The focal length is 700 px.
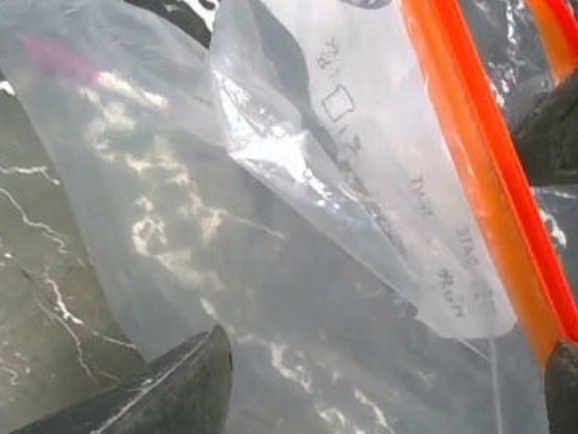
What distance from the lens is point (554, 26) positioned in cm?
18.5

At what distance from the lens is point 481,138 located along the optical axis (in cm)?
14.7

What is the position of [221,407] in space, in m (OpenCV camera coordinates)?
(-0.013, 0.039, 0.144)

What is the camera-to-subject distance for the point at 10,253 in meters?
0.37

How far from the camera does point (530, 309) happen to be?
5.85 inches

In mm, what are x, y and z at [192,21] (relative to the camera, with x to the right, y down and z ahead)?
(-59, -125, 467)

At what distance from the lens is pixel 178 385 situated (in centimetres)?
11.9

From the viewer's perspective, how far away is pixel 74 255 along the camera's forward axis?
1.256 feet

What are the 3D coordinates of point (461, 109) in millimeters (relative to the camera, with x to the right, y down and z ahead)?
(38, -23, 147)

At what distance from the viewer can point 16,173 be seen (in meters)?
0.39

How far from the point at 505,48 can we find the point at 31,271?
1.376ft

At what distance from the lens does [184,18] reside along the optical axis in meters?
0.47

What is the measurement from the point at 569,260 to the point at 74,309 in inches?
14.40

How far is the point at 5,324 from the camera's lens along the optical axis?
357 millimetres

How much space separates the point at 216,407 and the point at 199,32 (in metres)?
0.36
